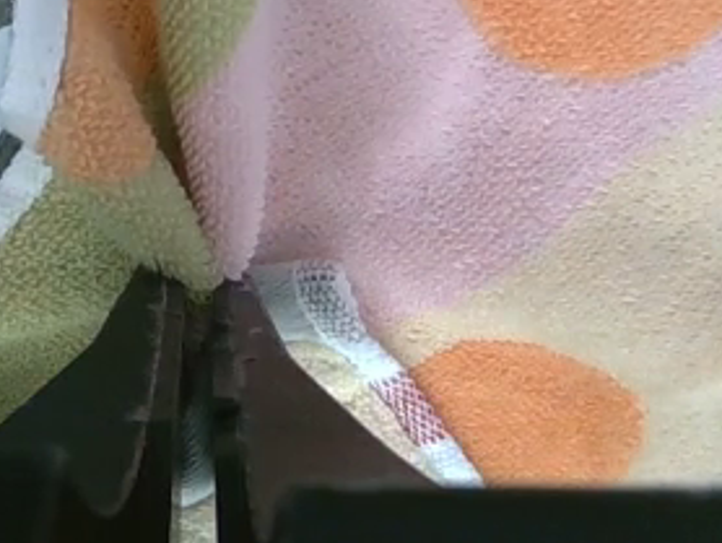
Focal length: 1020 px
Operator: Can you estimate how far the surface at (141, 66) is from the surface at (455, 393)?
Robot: The distance is about 7.1 centimeters.
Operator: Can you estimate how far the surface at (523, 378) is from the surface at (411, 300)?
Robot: The distance is about 2.4 centimeters.
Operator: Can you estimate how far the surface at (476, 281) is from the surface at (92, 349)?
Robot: The distance is about 6.4 centimeters.
